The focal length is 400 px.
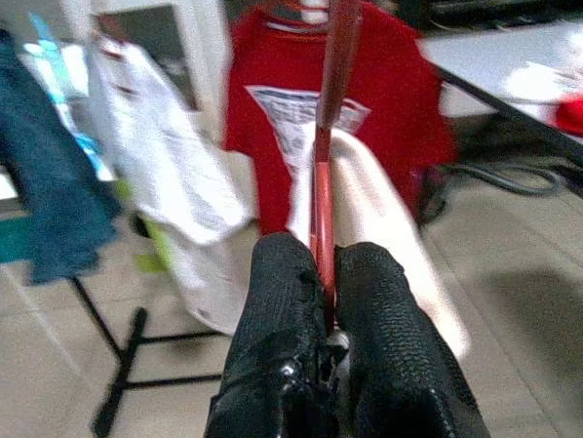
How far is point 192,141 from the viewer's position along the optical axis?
601mm

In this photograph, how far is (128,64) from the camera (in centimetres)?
57.8

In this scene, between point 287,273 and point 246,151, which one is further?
point 246,151

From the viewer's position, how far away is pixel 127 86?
59.8 centimetres

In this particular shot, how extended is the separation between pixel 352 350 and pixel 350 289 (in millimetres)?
13

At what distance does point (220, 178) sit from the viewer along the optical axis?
632 millimetres

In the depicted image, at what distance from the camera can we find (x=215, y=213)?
644mm

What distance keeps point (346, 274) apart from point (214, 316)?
0.815m

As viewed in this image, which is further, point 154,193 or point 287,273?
point 154,193

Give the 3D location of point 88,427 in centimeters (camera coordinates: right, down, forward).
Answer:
(-49.6, 51.0, 96.2)

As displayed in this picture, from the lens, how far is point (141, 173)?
2.158 feet

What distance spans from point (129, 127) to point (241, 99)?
21.7 cm

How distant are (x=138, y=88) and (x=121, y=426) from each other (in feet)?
2.631

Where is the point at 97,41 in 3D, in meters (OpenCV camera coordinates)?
(-0.309, -0.284, 0.628)

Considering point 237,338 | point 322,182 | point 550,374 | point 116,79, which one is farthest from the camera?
point 550,374

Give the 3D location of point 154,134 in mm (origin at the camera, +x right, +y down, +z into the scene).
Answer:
(-210, -131, 607)

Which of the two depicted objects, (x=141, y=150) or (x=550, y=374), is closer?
(x=141, y=150)

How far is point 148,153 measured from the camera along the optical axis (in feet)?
2.069

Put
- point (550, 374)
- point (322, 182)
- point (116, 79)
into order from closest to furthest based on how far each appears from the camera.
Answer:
point (322, 182) < point (116, 79) < point (550, 374)

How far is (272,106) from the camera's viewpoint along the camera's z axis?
71.0 cm

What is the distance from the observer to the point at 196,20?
1128 mm

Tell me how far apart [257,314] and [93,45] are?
71.2 cm

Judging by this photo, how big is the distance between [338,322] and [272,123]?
0.684 meters
